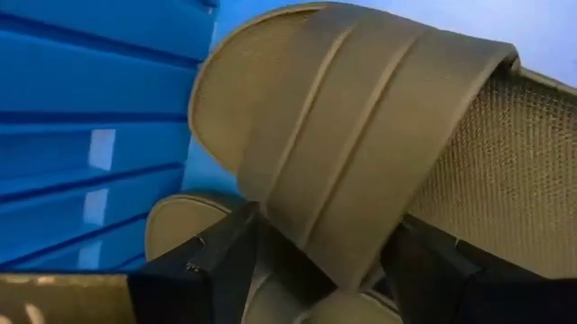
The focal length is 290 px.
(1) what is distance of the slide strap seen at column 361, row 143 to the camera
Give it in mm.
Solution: I'd estimate 90 millimetres.
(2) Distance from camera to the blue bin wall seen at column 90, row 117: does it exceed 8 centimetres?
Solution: yes
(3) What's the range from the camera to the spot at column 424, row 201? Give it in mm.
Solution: Its depth is about 117 millimetres.
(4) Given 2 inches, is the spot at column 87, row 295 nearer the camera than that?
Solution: yes
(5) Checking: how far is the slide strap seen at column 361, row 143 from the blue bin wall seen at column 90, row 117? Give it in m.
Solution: It's about 0.104 metres.
